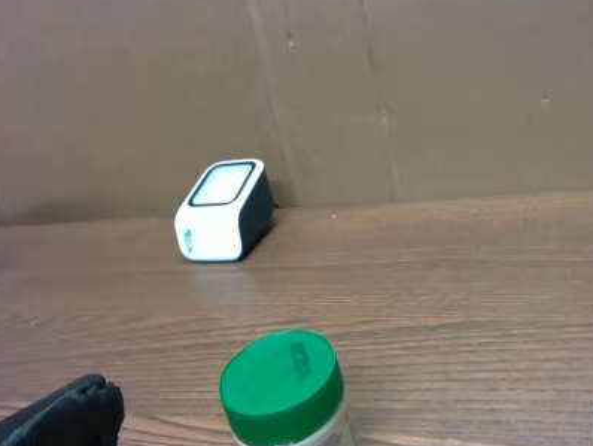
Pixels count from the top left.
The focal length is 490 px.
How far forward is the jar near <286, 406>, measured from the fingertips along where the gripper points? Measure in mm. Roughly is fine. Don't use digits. One hundred eight millimetres.
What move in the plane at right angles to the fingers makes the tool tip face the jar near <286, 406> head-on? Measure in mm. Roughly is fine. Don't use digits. Forty-two millimetres left, then one hundred ten millimetres down.
